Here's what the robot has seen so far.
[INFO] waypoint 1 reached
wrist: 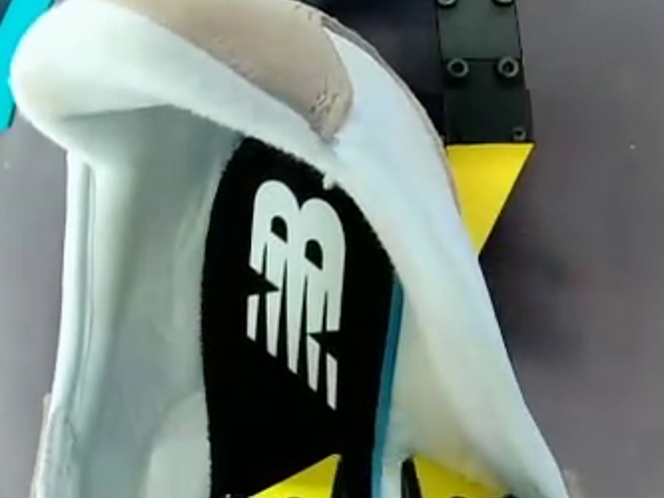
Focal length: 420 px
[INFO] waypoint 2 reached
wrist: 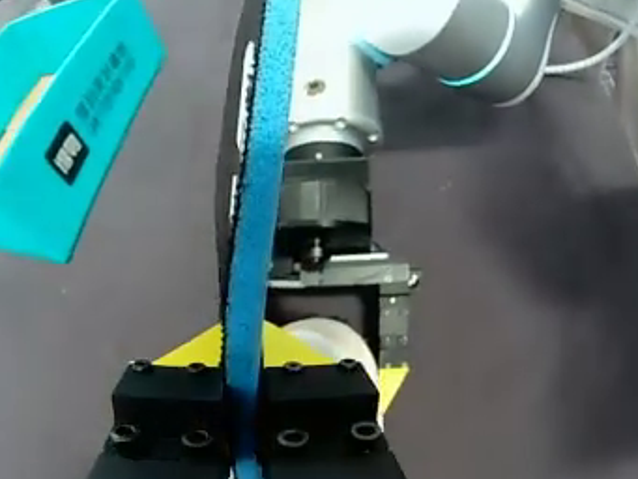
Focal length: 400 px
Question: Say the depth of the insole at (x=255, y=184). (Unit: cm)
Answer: 7.5

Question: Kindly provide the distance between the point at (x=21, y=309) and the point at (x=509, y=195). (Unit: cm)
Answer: 53.5

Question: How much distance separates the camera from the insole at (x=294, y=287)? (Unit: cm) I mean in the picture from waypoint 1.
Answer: 11.6

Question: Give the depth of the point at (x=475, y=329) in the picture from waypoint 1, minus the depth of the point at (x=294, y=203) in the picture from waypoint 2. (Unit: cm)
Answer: -14.0

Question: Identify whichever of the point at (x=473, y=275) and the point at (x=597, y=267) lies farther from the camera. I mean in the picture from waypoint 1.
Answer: point at (x=597, y=267)

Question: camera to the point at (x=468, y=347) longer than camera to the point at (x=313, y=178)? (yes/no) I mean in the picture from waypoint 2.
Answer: Yes.

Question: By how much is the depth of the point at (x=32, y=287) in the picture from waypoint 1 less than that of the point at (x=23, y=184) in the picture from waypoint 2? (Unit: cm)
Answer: 7.7

